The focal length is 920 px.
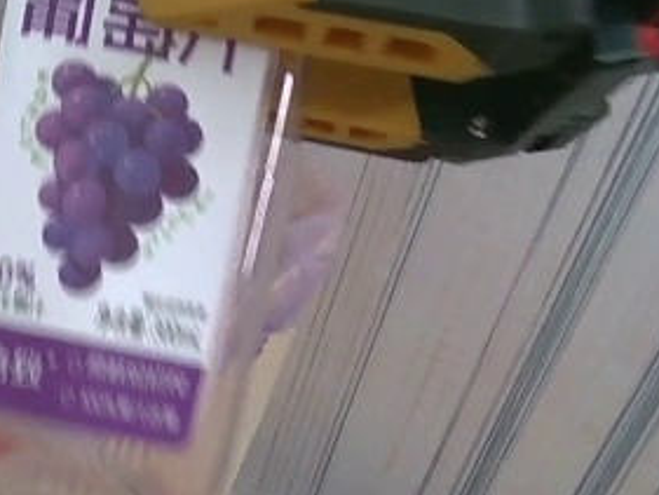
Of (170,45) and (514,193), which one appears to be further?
(514,193)

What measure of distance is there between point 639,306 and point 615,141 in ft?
0.338

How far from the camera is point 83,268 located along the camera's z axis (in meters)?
0.174

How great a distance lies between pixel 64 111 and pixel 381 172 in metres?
0.462

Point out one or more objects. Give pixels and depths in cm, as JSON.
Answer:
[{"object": "white-and-purple grape label", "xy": [97, 207], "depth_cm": 17.5}]

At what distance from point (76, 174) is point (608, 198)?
0.457 meters

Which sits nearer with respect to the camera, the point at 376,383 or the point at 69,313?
the point at 69,313

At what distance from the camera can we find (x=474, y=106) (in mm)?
225

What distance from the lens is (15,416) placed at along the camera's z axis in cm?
17.3

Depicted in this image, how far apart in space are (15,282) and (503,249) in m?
0.472

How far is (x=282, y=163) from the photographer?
18.1cm

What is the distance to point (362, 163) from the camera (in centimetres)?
63.3

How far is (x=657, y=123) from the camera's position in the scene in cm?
55.7

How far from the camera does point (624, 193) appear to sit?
57.5 centimetres

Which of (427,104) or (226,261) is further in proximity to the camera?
(427,104)

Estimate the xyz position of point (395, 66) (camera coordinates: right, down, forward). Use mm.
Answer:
(11, -33, 174)

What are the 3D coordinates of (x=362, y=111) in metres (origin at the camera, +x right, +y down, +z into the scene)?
(0.007, -0.031, 0.221)

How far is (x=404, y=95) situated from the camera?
8.79 inches
